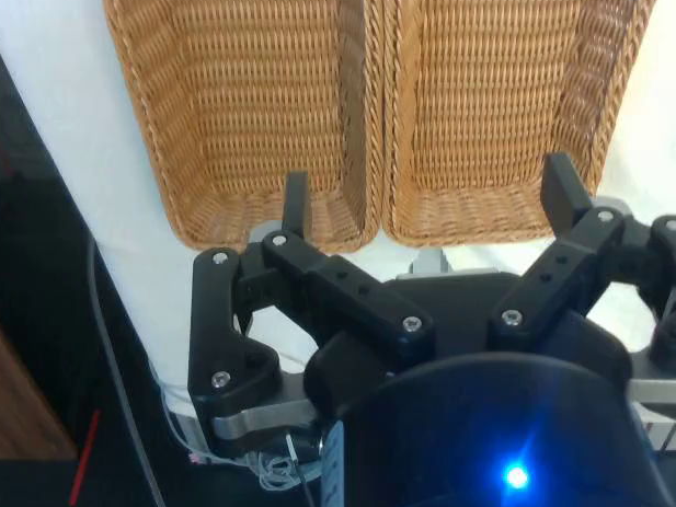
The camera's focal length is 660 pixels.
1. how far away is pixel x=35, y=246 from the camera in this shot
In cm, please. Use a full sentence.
The estimated depth of pixel x=35, y=246 from the camera is 143.5 centimeters.
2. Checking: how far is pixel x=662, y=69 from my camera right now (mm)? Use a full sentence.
Relative to the camera, pixel x=662, y=69 sits at a depth of 575 millimeters.
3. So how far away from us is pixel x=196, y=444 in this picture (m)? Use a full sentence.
Pixel x=196, y=444 is at a depth of 1.061 meters.
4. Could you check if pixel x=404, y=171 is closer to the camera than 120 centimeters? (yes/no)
yes
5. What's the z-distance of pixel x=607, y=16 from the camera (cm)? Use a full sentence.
In camera coordinates, pixel x=607, y=16 has a depth of 52.0 centimeters.
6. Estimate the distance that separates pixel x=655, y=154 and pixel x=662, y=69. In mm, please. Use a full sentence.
As the crow flies, pixel x=655, y=154 to pixel x=662, y=69 is 93 millimeters.
